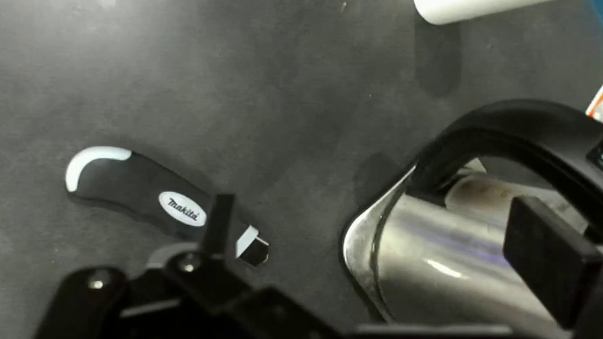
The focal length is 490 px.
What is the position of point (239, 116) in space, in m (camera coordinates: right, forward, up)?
(-0.048, 0.380, 0.041)

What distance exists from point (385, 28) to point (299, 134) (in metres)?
0.123

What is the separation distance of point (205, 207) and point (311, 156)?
3.88 inches

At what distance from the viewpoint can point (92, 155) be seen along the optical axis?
0.335 m

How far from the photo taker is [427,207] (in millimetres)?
391

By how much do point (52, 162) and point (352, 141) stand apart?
235 mm

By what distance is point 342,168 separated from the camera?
42.7cm

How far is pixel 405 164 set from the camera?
457mm

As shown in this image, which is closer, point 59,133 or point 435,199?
point 59,133

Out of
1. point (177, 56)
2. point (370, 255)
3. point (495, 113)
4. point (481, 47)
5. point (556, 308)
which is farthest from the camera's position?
point (481, 47)

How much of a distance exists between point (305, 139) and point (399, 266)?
0.126 m

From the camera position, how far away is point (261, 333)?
0.279 ft

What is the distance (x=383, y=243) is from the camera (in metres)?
0.409

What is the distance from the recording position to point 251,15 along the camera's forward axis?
14.85 inches

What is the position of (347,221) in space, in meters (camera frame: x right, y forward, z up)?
(0.040, 0.435, -0.045)

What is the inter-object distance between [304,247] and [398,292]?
84 millimetres

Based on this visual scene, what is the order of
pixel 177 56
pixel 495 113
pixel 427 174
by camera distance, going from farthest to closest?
pixel 427 174
pixel 177 56
pixel 495 113

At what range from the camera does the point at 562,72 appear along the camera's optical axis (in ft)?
1.762

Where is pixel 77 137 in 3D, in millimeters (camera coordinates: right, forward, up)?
(-153, 331, 22)

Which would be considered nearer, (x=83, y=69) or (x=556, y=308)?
(x=556, y=308)

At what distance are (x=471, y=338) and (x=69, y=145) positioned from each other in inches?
11.98

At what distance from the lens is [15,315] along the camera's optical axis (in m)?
0.325

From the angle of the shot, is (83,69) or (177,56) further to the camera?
(177,56)
